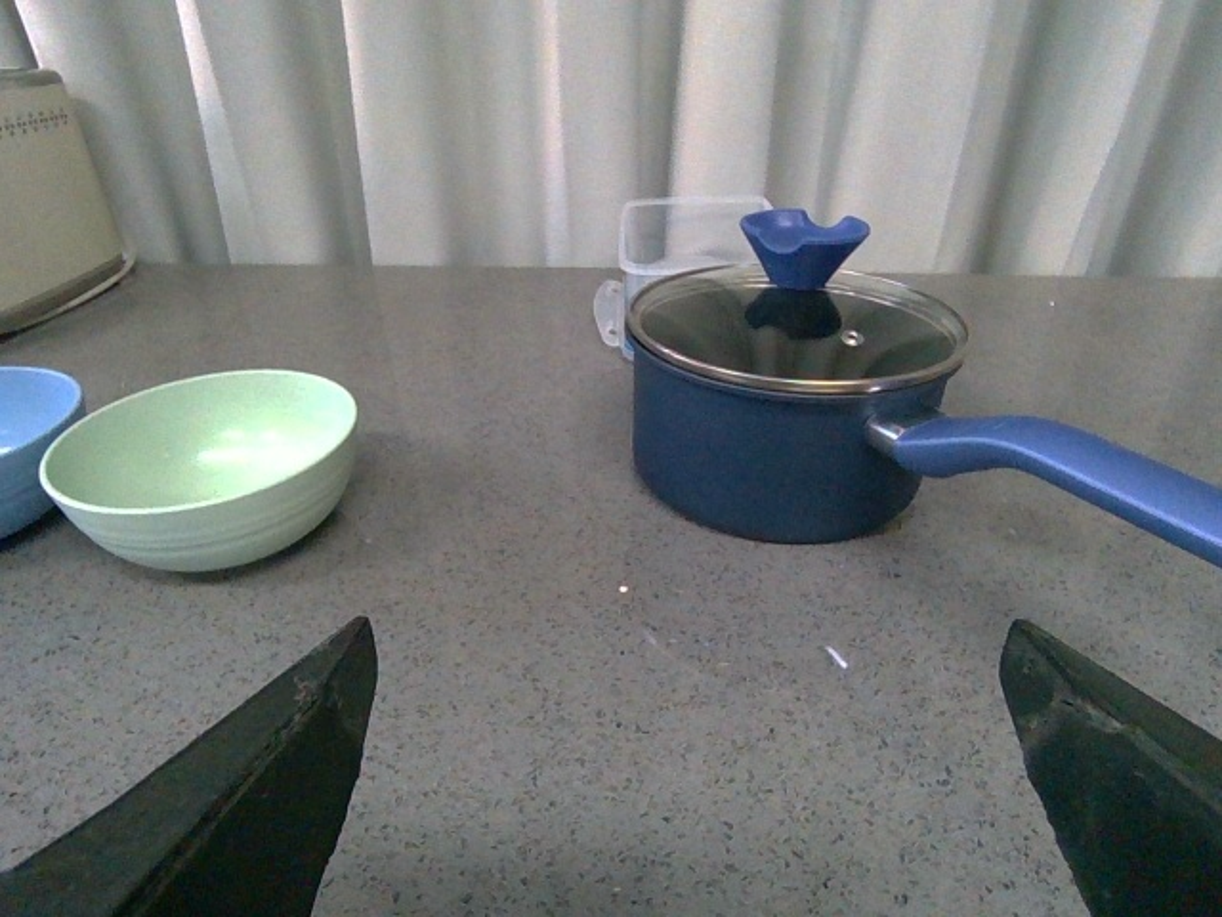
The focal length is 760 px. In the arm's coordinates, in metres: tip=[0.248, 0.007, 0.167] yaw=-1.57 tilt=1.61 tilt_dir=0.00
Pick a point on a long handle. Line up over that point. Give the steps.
Long handle: at (1177, 507)
Spot straight below the gripper: below the picture
Gap right in the picture ≈ 0.168 m
Gap up in the picture ≈ 0.125 m
Picture right, in the arm's axes = (cos(yaw), sin(yaw)) = (cos(-1.57), sin(-1.57)) = (0.001, -1.000)
Picture up, in the arm's axes = (-sin(yaw), cos(yaw)) = (1.000, 0.001)
Move = gap right * picture right + gap up * picture up = 0.168 * (0.001, -1.000) + 0.125 * (1.000, 0.001) = (0.125, -0.168) m
New position = tip + move = (0.248, 0.007) + (0.125, -0.168) = (0.373, -0.161) m
Length of the move = sqrt(0.125^2 + (-0.168)^2) = 0.209 m
Lined up before moving (within 0.02 m)? 0.209 >= 0.02, so no
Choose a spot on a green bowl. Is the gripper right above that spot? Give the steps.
Green bowl: at (205, 472)
Spot straight below the gripper: below the picture
Gap right in the picture ≈ -0.231 m
Gap up in the picture ≈ 0.281 m
Picture right, in the arm's axes = (cos(yaw), sin(yaw)) = (cos(-1.57), sin(-1.57)) = (0.001, -1.000)
Picture up, in the arm's axes = (-sin(yaw), cos(yaw)) = (1.000, 0.001)
Move = gap right * picture right + gap up * picture up = -0.231 * (0.001, -1.000) + 0.281 * (1.000, 0.001) = (0.281, 0.231) m
New position = tip + move = (0.248, 0.007) + (0.281, 0.231) = (0.529, 0.238) m
Length of the move = sqrt(0.281^2 + 0.231^2) = 0.364 m
Lined up (within 0.02 m)? 0.364 >= 0.02, so no
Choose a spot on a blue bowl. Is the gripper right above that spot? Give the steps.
Blue bowl: at (41, 400)
Spot straight below the gripper: below the picture
Gap right in the picture ≈ -0.318 m
Gap up in the picture ≈ 0.297 m
Picture right, in the arm's axes = (cos(yaw), sin(yaw)) = (cos(-1.57), sin(-1.57)) = (0.001, -1.000)
Picture up, in the arm's axes = (-sin(yaw), cos(yaw)) = (1.000, 0.001)
Move = gap right * picture right + gap up * picture up = -0.318 * (0.001, -1.000) + 0.297 * (1.000, 0.001) = (0.297, 0.318) m
New position = tip + move = (0.248, 0.007) + (0.297, 0.318) = (0.545, 0.325) m
Length of the move = sqrt(0.297^2 + 0.318^2) = 0.435 m
Lined up (within 0.02 m)? 0.435 >= 0.02, so no
